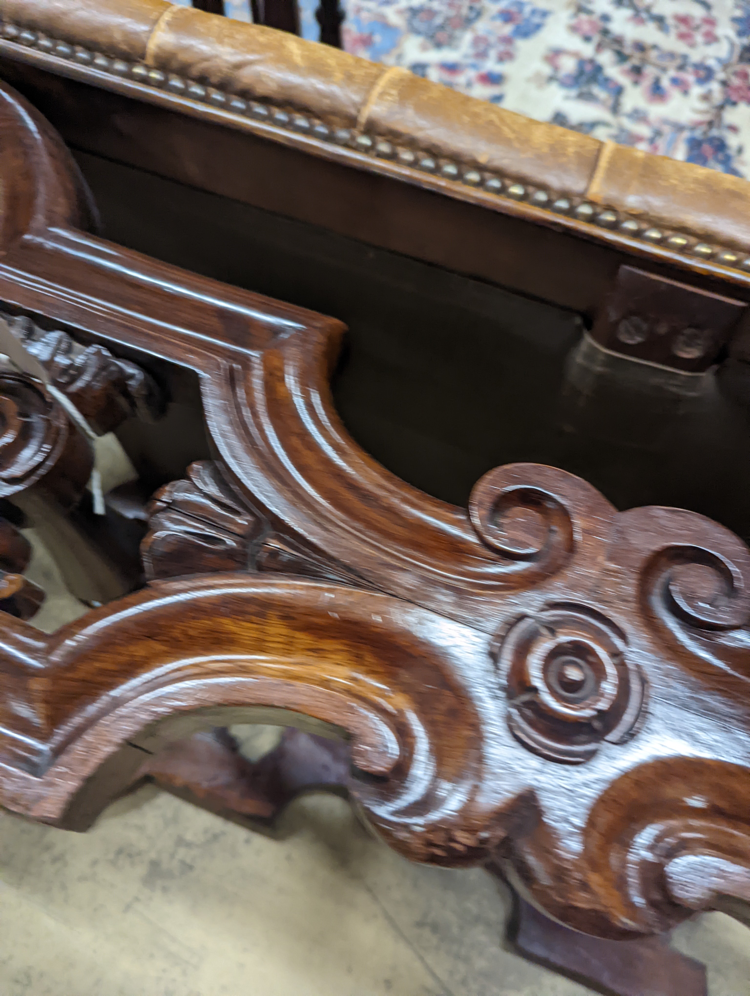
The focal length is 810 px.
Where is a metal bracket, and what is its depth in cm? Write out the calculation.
Position in the image: (665, 322)
Endpoints: (600, 312), (731, 330)
Size in pixels = sqrt((731 - 600)^2 + (330 - 312)^2) = 132 px
Real size ≈ 6.2 cm
Depth = focal length * real size / size in pixels = 810 * 6.2 / 132 = 38.0 cm
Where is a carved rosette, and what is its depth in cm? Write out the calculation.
Position in the image: (569, 683)
Endpoints: (541, 612), (595, 753)
Size in pixels = sqrt((595 - 541)^2 + (753 - 612)^2) = 151 px
Real size ≈ 5.1 cm
Depth = focal length * real size / size in pixels = 810 * 5.1 / 151 = 27.4 cm
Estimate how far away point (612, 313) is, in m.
0.384
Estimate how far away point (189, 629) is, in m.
0.292
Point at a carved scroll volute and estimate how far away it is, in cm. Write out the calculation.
Position in the image: (540, 519)
Endpoints: (470, 496), (605, 542)
Size in pixels = sqrt((605 - 470)^2 + (542 - 496)^2) = 143 px
Real size ≈ 5.1 cm
Depth = focal length * real size / size in pixels = 810 * 5.1 / 143 = 28.9 cm
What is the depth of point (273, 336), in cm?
34.3
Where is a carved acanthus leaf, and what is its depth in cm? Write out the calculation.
Position in the image: (222, 534)
Endpoints: (146, 510), (369, 586)
Size in pixels = sqrt((369 - 146)^2 + (586 - 510)^2) = 236 px
Real size ≈ 9.1 cm
Depth = focal length * real size / size in pixels = 810 * 9.1 / 236 = 31.2 cm
